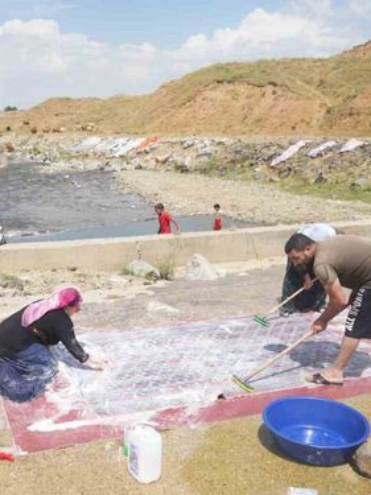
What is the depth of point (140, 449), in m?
3.549
